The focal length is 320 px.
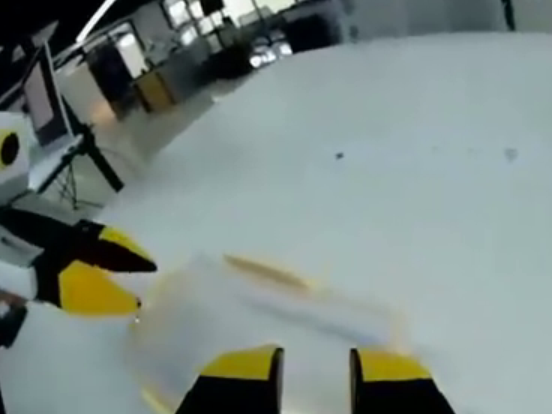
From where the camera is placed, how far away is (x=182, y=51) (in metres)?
4.51

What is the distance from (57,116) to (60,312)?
42.8 cm

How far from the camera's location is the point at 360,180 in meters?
0.34

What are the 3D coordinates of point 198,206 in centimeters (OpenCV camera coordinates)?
(-11.0, -0.1, 44.4)

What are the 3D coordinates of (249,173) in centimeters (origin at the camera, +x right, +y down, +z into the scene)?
(-3.8, -4.8, 45.5)

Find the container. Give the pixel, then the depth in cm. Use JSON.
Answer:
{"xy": [266, 324], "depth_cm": 25.0}

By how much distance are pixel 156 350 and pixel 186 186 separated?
0.29 meters

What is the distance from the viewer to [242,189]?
427 mm

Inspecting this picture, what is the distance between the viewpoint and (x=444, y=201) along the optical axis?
267 millimetres

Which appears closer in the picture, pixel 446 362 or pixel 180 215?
pixel 446 362

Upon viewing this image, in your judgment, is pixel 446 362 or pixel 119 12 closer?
pixel 446 362

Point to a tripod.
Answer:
(87, 152)

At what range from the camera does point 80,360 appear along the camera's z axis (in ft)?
0.98

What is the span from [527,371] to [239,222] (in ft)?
1.06

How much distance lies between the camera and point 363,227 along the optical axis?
286mm

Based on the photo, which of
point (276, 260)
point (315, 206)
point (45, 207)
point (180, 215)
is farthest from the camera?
point (180, 215)

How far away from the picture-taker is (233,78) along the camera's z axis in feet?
14.68

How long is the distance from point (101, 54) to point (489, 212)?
597.4cm

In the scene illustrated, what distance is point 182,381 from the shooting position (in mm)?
235
